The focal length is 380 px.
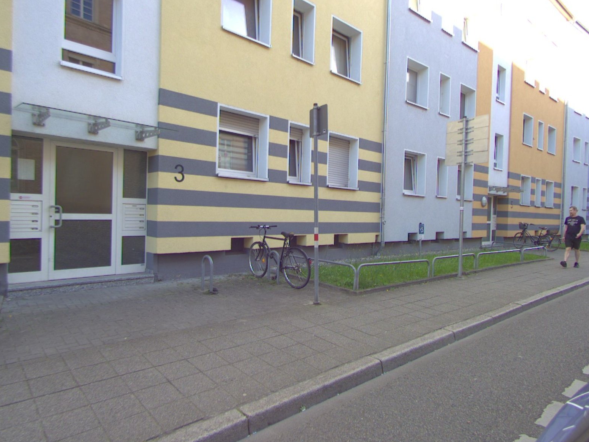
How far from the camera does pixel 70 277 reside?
581 cm

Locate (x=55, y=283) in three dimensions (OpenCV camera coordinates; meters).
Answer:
(-3.55, 0.90, 5.43)

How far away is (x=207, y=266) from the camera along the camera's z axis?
7.33 m

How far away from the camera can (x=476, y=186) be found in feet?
48.8

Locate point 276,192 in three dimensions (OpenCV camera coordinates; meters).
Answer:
(-0.41, -0.62, 8.29)

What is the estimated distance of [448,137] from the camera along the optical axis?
29.8 feet

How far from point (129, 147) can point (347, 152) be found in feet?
19.3

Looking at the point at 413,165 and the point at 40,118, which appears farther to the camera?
the point at 413,165

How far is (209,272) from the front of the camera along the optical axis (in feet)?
24.1

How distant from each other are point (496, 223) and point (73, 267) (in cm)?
1689

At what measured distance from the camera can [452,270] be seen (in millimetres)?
9000

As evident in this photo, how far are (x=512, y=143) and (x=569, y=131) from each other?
737 cm

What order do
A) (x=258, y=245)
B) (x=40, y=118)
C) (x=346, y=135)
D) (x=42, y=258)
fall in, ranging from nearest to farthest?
(x=40, y=118), (x=42, y=258), (x=258, y=245), (x=346, y=135)

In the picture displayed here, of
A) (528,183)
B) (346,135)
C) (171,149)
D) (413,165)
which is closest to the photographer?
(171,149)

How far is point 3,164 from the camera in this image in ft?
16.0

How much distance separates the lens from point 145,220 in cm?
671

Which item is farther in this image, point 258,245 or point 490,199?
point 490,199

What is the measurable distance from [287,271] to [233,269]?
1412 millimetres

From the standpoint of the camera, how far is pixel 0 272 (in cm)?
500

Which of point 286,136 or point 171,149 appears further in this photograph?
point 286,136

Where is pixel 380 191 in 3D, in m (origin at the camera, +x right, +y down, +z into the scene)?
(2.46, -0.82, 11.03)

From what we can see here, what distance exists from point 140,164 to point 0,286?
2827mm

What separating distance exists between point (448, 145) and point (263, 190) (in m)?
4.56
